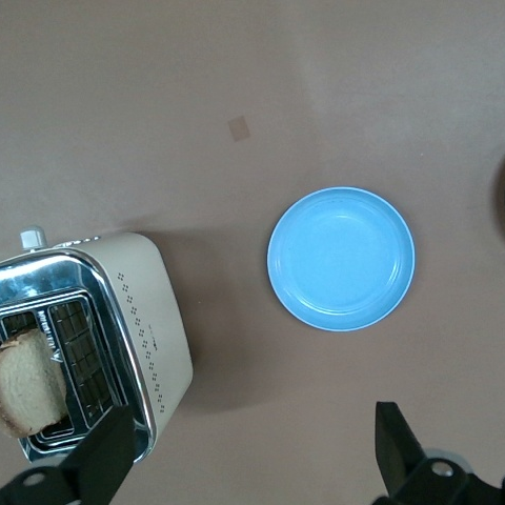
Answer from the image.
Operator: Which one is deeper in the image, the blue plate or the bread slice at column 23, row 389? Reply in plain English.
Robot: Of the bread slice at column 23, row 389 and the blue plate, the one sitting further away is the blue plate.
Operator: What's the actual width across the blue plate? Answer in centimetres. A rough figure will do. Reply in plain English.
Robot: Edge to edge, the blue plate spans 20 cm.
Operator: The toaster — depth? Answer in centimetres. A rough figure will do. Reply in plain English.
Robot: The camera is separated from the toaster by 41 cm.
